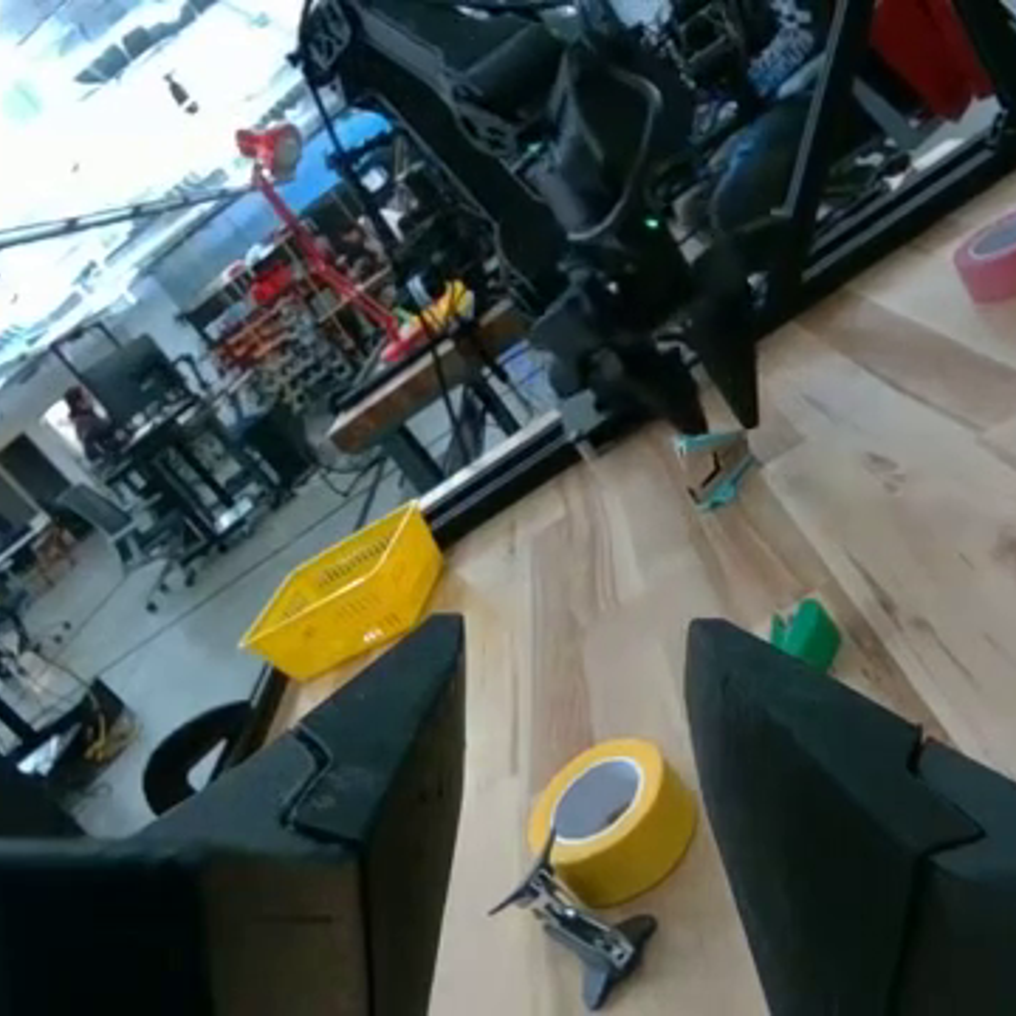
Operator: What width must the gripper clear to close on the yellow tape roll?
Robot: ~56 mm.
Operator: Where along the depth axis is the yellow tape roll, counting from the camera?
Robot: ~349 mm.
